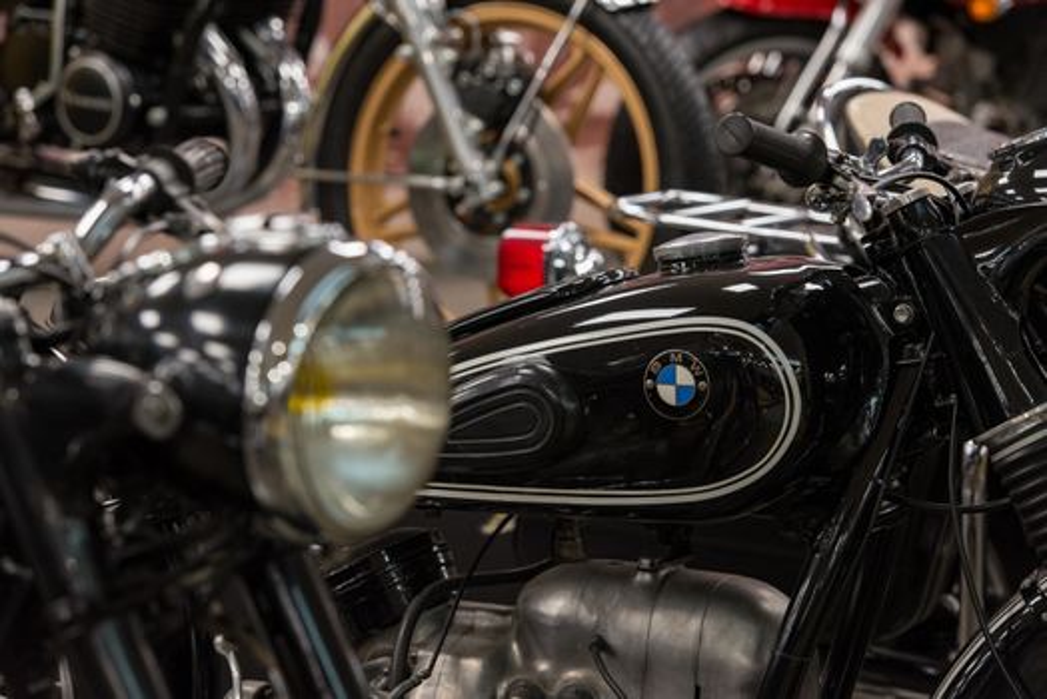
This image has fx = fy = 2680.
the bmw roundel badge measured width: 7 centimetres
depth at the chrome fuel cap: 265 centimetres
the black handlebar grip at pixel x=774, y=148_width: 3 centimetres
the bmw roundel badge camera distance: 254 centimetres
